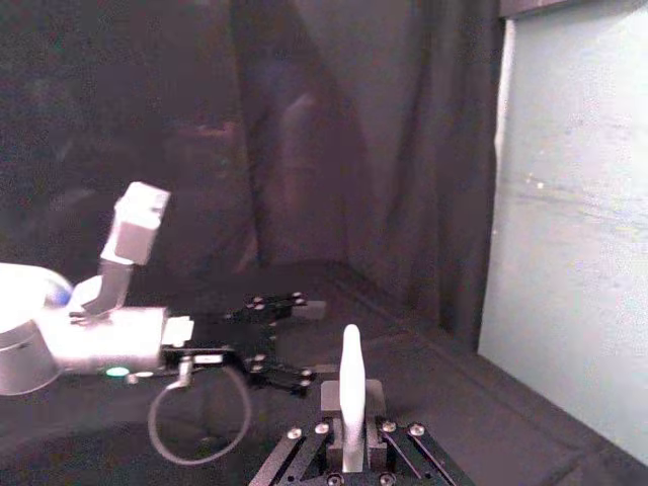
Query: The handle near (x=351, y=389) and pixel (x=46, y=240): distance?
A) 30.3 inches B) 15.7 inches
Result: A
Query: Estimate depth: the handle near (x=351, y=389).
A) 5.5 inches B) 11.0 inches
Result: A
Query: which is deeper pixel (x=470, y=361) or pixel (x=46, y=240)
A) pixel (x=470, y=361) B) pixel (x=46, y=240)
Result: B
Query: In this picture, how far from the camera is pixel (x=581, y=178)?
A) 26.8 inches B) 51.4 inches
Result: A
